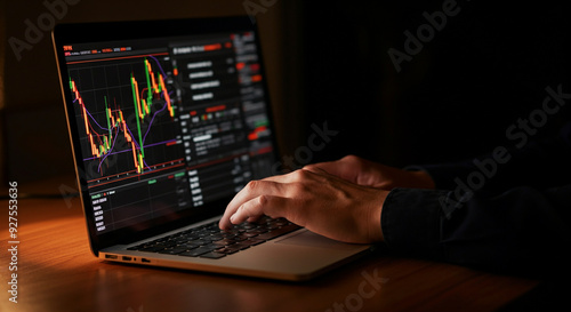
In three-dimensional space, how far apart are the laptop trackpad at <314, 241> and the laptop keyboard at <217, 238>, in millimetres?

99 millimetres

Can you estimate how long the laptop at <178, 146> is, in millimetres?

320 millimetres

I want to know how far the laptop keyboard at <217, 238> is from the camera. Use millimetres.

960 millimetres

